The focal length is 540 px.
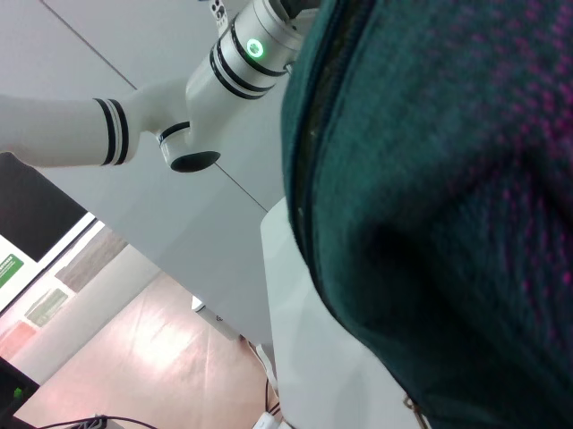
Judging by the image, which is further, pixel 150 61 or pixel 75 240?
pixel 75 240

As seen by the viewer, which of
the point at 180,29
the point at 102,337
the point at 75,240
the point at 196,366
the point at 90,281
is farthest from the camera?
the point at 75,240

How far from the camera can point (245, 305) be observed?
1.613 meters

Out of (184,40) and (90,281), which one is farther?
(90,281)

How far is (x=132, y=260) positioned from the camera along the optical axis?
353.7cm

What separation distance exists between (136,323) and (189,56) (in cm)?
187.6

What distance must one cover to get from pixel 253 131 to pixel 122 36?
0.375 m

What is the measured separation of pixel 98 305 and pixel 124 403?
1234 millimetres

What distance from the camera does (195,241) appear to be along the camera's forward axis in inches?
59.54

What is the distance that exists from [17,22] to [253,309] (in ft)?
3.165

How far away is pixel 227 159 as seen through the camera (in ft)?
4.586

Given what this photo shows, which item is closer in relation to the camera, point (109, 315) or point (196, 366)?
point (196, 366)

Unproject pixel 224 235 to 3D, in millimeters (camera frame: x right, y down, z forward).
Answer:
(-190, 53, 1502)

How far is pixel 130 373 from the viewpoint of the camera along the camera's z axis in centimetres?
243.6

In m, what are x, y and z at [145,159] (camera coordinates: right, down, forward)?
(-0.379, -0.147, 1.402)

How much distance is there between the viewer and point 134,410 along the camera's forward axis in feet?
7.134

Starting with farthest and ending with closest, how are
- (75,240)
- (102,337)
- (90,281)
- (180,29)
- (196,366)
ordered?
(75,240) → (90,281) → (102,337) → (196,366) → (180,29)

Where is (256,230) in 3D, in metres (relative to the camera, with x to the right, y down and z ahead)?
(-0.100, 0.038, 1.495)

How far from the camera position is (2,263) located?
4.594m

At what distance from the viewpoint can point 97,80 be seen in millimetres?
1323

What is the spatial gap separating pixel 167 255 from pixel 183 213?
0.145 metres

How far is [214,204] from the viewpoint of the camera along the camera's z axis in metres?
1.457

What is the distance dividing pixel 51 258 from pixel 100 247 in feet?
2.800
